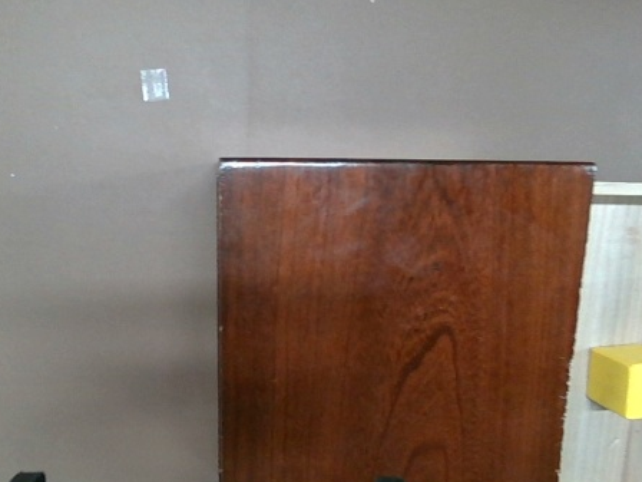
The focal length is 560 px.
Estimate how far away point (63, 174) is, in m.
0.550
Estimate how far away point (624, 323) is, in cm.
50.2
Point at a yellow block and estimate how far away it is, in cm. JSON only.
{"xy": [635, 380], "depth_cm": 45.9}
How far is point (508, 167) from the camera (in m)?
0.369
